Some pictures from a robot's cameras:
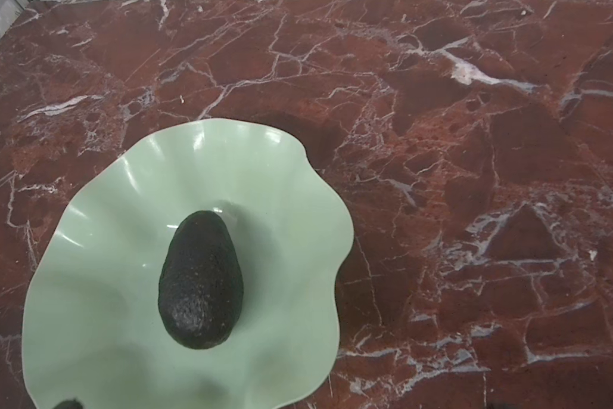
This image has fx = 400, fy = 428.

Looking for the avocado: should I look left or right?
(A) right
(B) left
B

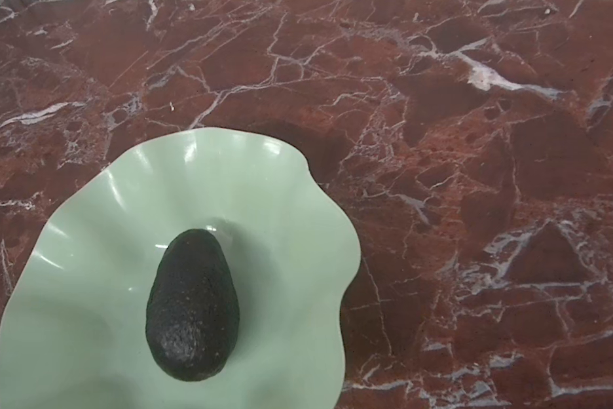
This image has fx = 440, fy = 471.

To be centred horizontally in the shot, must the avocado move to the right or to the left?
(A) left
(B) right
B

